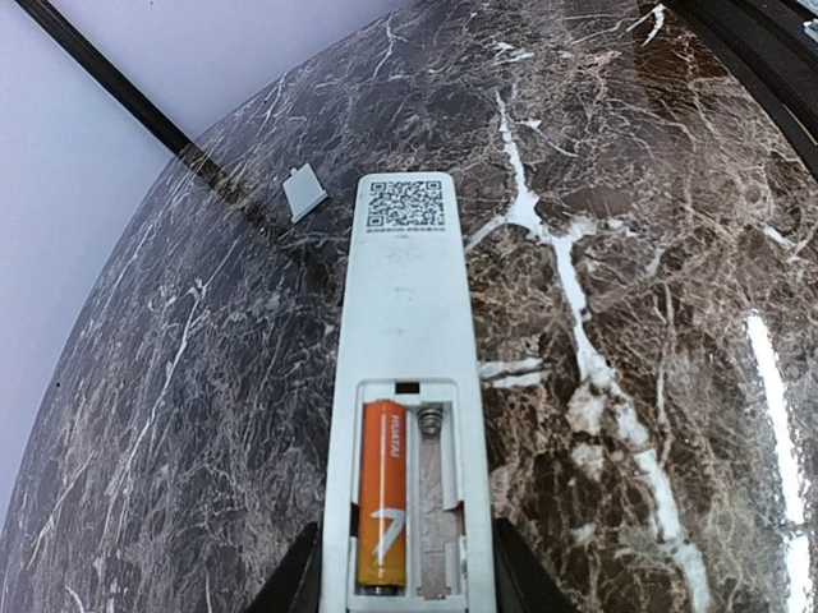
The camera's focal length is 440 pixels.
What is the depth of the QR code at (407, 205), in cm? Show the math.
Real span ≈ 2.5 cm
Endpoints: (368, 206), (442, 205)
Span in the image = √((442 − 368)² + (206 − 205)²) = 74 px
Distance from the camera = focal length × real span / span in the image = 440 × 2.5 / 74 = 14.9 cm
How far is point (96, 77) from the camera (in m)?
0.577
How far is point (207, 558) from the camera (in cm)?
15.2
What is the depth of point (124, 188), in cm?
62.3
